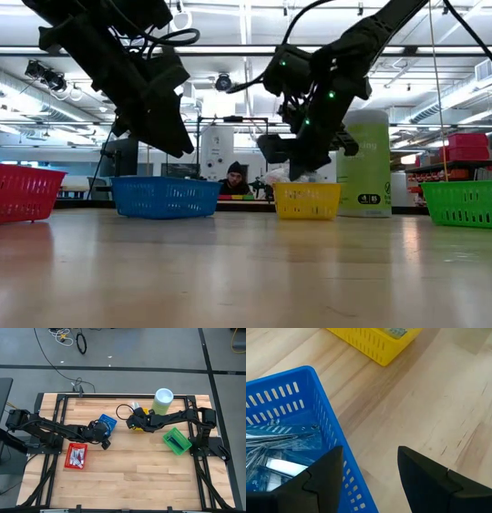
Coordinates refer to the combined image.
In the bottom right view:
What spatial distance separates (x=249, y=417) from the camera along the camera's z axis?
18.4 centimetres

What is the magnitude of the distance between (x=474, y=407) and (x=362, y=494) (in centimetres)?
19.5

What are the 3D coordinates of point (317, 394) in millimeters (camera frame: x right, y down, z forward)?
(-47, -23, 171)

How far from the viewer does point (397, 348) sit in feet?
0.773

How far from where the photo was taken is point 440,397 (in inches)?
9.96

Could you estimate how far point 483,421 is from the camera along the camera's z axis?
0.245 m

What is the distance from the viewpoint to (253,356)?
0.241 m

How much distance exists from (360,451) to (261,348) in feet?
0.642

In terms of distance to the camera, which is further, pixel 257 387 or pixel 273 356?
pixel 273 356

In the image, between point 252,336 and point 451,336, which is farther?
point 451,336

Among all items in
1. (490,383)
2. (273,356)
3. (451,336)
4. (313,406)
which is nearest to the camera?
(313,406)

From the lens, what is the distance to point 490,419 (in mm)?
248

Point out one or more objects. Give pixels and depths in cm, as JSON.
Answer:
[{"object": "blue basket", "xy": [253, 433], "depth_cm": 16.9}]

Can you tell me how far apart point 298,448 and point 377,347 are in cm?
15.0

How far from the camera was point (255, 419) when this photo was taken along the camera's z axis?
0.190 m

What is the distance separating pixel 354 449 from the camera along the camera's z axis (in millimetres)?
205

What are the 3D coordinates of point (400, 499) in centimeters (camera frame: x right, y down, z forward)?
(3.1, 7.8, 18.9)

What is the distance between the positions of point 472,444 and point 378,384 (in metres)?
0.133
